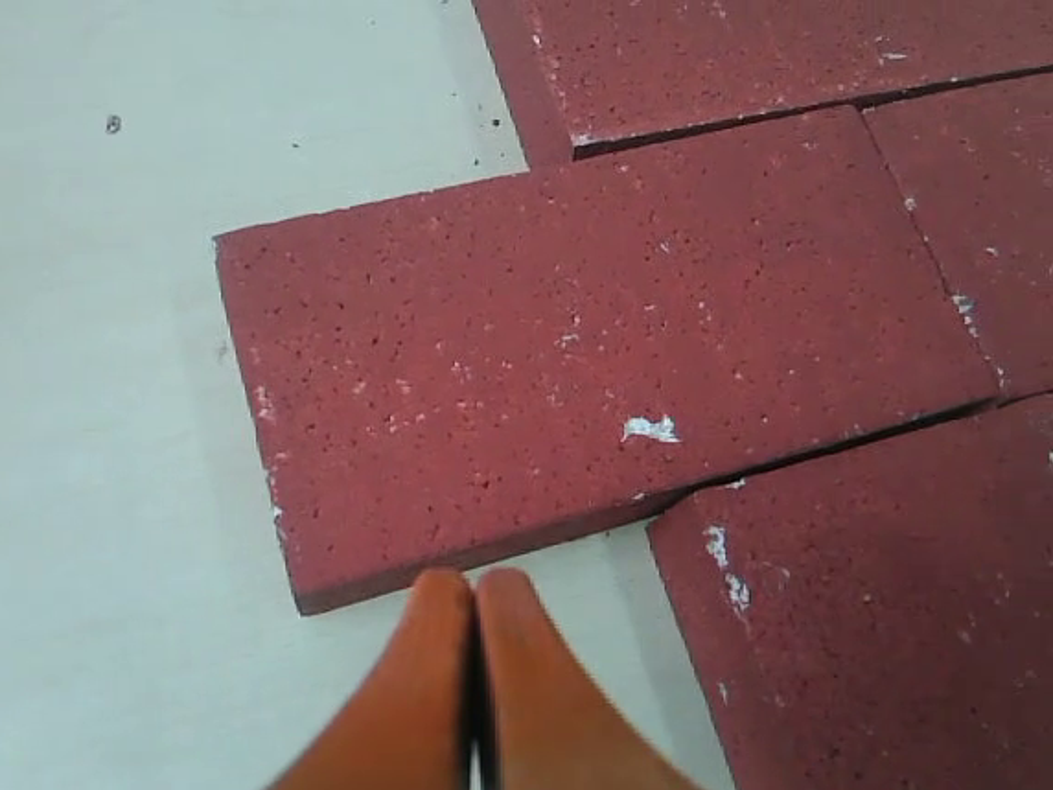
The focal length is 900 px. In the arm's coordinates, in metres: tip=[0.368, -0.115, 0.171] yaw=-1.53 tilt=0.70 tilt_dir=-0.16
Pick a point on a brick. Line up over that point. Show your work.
Brick: pixel (475, 358)
Spot straight below the gripper: (384, 673)
Error right in the picture ≈ 0.026 m
Error up in the picture ≈ 0.094 m
Picture right, in the arm's axes = (cos(yaw), sin(yaw)) = (cos(-1.53), sin(-1.53)) = (0.041, -0.999)
Picture up, in the arm's axes = (-sin(yaw), cos(yaw)) = (0.999, 0.041)
Move = error right × picture right + error up × picture up = 0.026 × (0.041, -0.999) + 0.094 × (0.999, 0.041) = (0.095, -0.022) m
Target = tip + move = (0.368, -0.115) + (0.095, -0.022) = (0.463, -0.137) m
Distance to move = √(0.095² + (-0.022)²) = 0.098 m
Lined up already (within 0.02 m)? 0.098 ≥ 0.02, so no
